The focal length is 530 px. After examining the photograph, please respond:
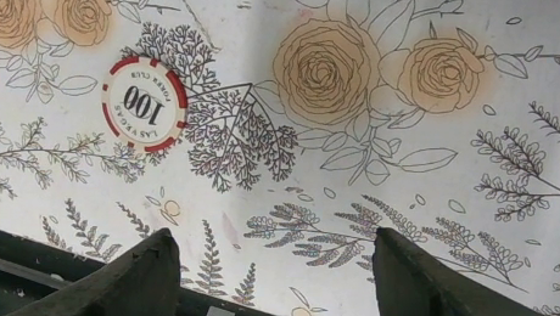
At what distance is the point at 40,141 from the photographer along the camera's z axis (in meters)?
0.247

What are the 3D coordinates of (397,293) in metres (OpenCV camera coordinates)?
(0.026, 0.031, 0.118)

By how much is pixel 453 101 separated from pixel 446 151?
0.018 metres

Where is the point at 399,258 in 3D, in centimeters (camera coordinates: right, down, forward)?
(2.7, 2.2, 11.7)

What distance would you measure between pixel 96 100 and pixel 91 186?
0.136 feet

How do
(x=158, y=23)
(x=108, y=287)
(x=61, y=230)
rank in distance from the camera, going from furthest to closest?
(x=61, y=230)
(x=158, y=23)
(x=108, y=287)

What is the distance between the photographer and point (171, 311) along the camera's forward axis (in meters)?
0.135

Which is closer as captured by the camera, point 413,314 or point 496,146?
point 413,314

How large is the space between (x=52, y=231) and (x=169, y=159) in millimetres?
81

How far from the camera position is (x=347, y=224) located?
20.9cm

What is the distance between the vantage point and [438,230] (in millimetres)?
197

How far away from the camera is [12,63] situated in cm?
24.0

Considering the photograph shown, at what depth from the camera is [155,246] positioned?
0.126 metres

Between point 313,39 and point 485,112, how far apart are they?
0.216 ft

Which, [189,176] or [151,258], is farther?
[189,176]

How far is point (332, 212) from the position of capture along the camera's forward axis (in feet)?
0.687

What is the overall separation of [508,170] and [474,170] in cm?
1.1

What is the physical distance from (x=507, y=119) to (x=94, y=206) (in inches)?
7.14

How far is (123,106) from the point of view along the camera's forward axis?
0.227 meters

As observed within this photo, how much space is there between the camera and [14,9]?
0.232 m

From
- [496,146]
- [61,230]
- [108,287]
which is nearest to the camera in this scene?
[108,287]

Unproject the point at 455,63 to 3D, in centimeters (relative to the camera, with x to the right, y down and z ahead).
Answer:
(6.0, -3.2, 18.1)

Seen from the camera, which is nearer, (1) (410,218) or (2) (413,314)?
(2) (413,314)
